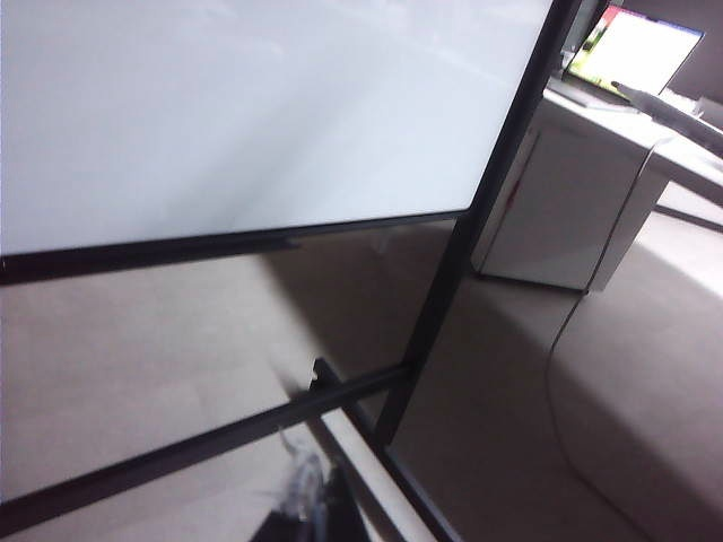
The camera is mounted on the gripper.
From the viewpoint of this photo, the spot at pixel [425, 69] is 56 cm away.
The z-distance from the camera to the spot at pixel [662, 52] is 132 cm.
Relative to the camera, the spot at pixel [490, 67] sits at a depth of 62 cm.
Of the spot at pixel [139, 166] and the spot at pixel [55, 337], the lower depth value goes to the spot at pixel [139, 166].
